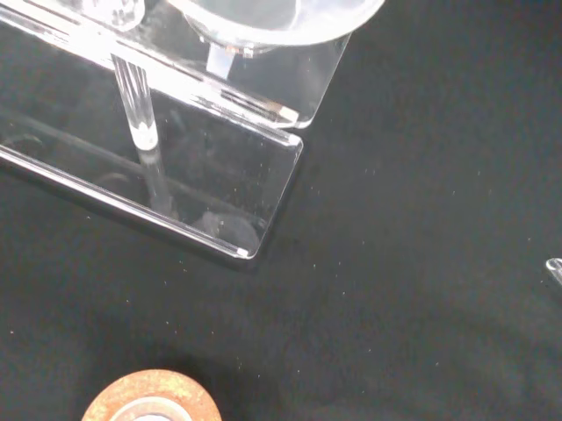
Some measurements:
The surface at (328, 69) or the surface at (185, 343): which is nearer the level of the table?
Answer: The surface at (185, 343).
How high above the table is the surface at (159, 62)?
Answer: 0.174m.
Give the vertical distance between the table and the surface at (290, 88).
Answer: 0.177m.
